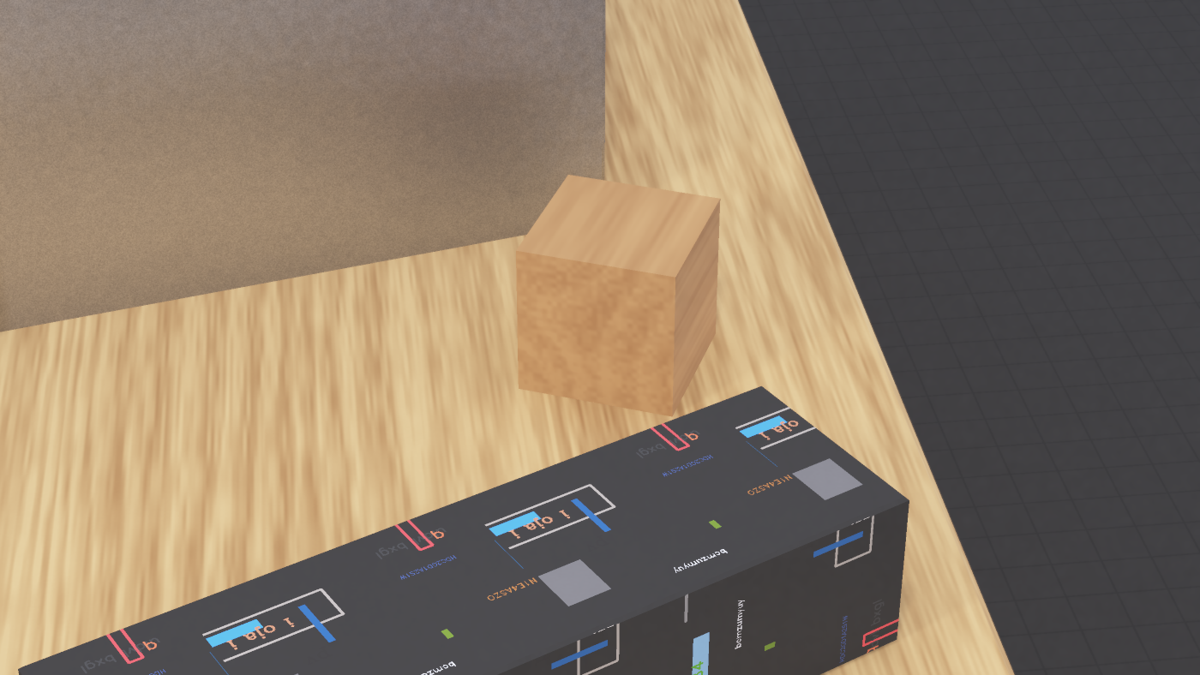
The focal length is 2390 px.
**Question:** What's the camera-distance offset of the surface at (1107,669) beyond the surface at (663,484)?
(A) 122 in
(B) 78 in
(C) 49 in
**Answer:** C

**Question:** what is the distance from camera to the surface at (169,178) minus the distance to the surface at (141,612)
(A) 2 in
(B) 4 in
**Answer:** B

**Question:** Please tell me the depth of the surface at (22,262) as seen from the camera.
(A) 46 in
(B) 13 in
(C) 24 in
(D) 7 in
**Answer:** C

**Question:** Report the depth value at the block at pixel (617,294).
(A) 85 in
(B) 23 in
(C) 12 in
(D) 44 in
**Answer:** B

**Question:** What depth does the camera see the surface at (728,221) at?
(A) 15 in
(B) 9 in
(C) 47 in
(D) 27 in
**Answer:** D

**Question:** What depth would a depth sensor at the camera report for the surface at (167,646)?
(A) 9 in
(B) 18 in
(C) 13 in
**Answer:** B

